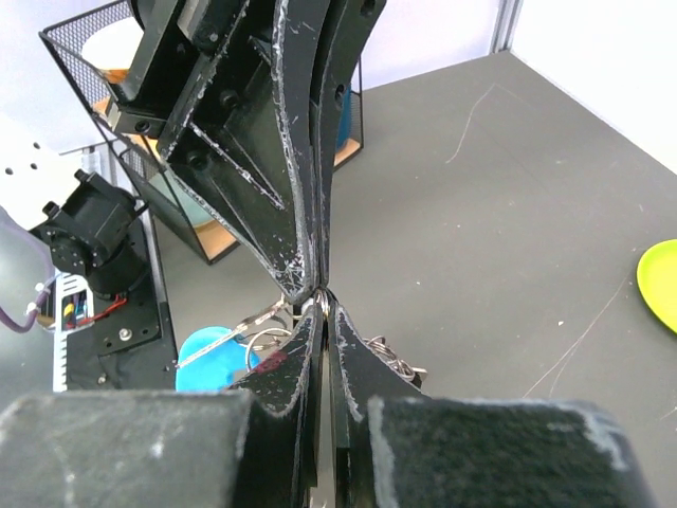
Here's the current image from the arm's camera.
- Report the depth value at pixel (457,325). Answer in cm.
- 46.1 centimeters
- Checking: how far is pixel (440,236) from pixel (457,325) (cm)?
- 12.9 centimeters
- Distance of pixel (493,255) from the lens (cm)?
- 51.5 centimeters
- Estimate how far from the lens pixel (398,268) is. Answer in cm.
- 51.2 centimeters
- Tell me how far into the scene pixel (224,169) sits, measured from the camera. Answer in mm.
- 170 millimeters
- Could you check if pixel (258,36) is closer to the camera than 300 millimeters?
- yes
